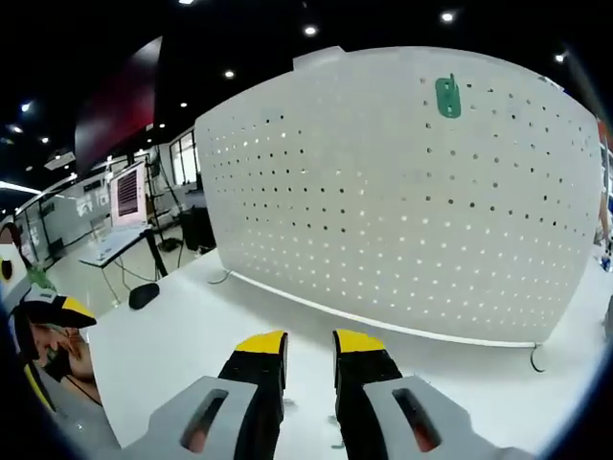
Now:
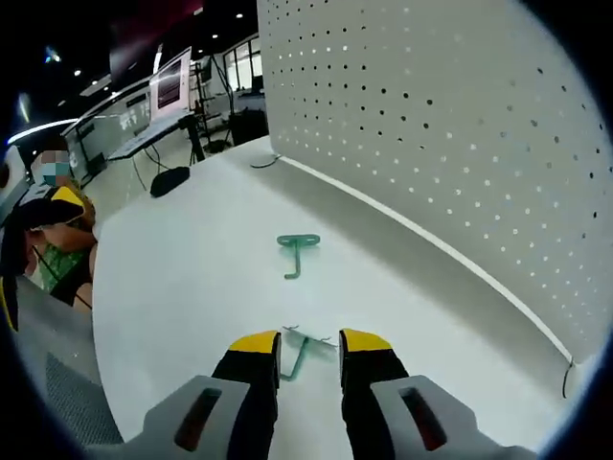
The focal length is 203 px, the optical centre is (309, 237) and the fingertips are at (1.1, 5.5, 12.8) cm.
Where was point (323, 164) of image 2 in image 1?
[270, 277]
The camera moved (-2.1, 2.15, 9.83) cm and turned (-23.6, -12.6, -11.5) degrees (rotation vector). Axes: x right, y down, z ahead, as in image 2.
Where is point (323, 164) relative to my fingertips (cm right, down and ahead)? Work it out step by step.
In image 1: (270, 277)
Lens distortion: too large to triangulate
Estimated depth: about 29.9 cm
Right of the camera: about 2.1 cm
Down from the camera: about -11.3 cm
Offset = (right, down, depth) - fingertips = (2.1, -11.3, 29.9) - (1.1, 5.5, 12.8) = (1.0, -16.8, 17.1) cm
Would closing now pinch that exact spot? no
